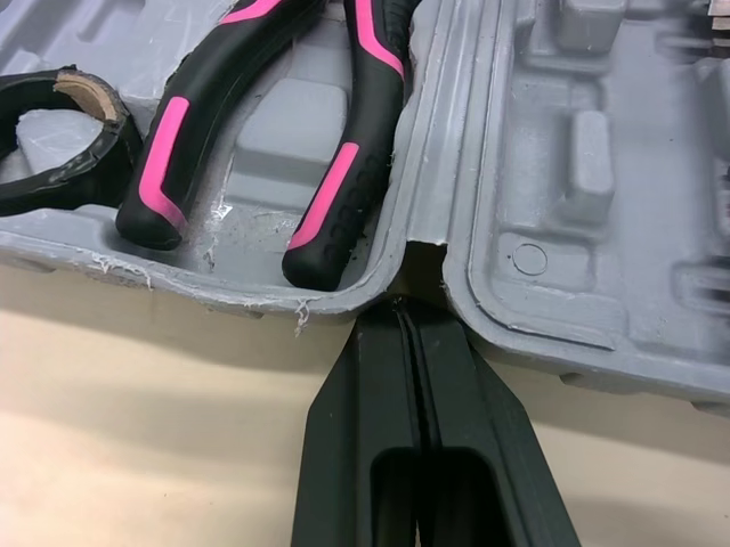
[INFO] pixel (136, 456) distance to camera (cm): 9.6
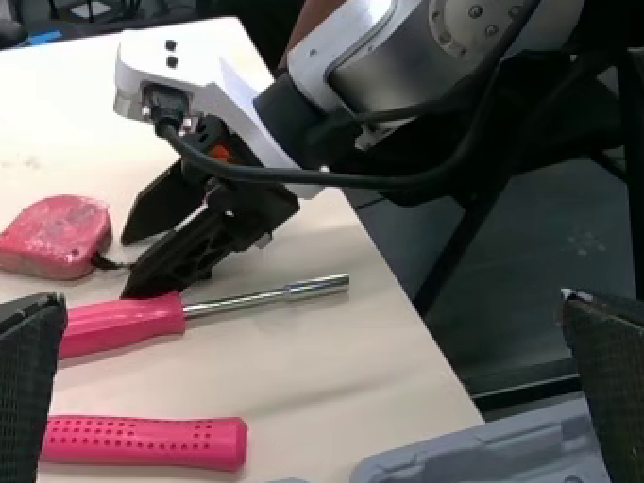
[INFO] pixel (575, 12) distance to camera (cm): 33.2
